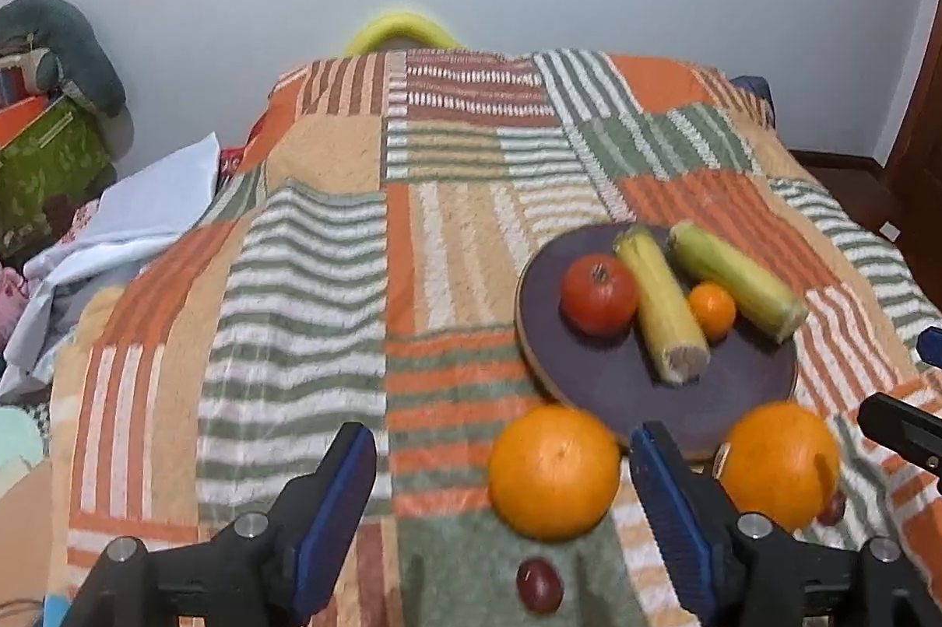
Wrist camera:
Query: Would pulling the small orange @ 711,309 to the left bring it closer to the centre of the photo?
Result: Yes
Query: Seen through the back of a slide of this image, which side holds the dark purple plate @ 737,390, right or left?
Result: Left
